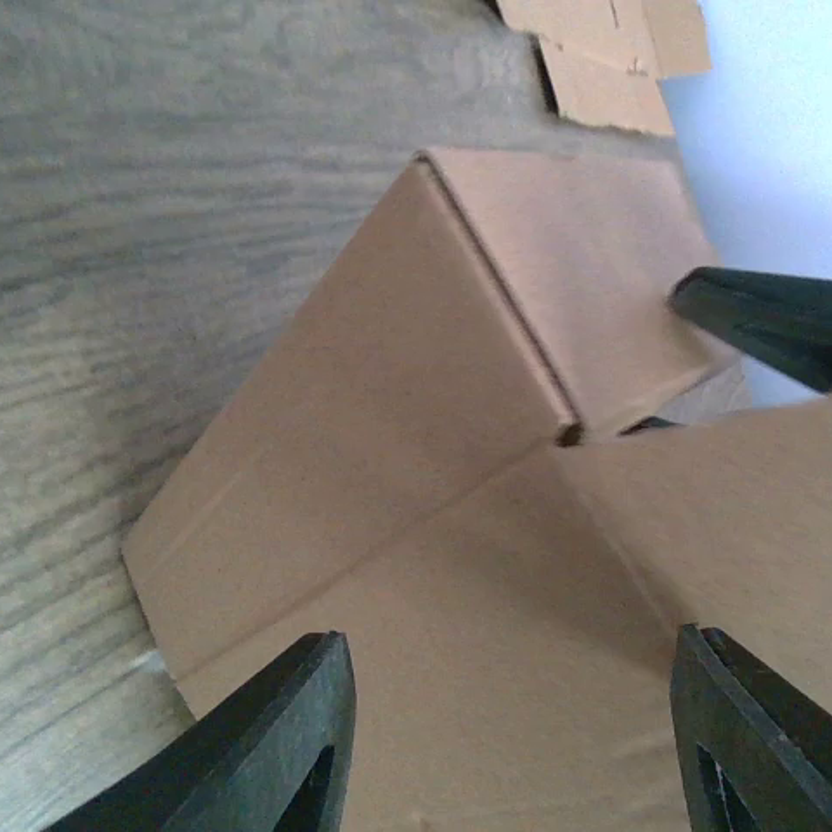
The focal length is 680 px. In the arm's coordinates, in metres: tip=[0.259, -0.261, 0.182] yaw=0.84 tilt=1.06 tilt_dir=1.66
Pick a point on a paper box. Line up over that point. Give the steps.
Paper box: at (401, 435)
Spot straight below the gripper: (68, 633)
Offset right in the image ≈ 0.000 m
Offset up in the image ≈ 0.038 m
Image right, in the arm's axes = (cos(yaw), sin(yaw)) = (cos(0.84), sin(0.84)) = (0.667, 0.745)
Image up, in the arm's axes = (-sin(yaw), cos(yaw)) = (-0.745, 0.667)
Move = offset right · image right + offset up · image up = 0.000 · (0.667, 0.745) + 0.038 · (-0.745, 0.667) = (-0.028, 0.025) m
New position = tip + move = (0.259, -0.261) + (-0.028, 0.025) = (0.231, -0.236) m
Length of the move = √((-0.028)² + 0.025²) = 0.038 m
Lined up before moving (within 0.02 m)? 0.038 ≥ 0.02, so no
